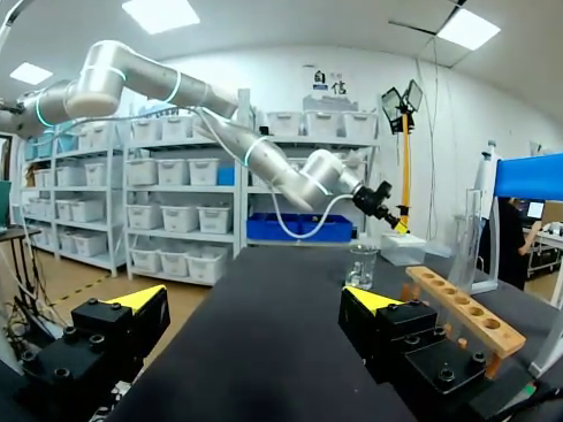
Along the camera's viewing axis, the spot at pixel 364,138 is 1.89m out.
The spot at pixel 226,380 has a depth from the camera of 0.21m.
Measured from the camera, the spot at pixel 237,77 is 2.37m away.
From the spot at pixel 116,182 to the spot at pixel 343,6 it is 2.89m.
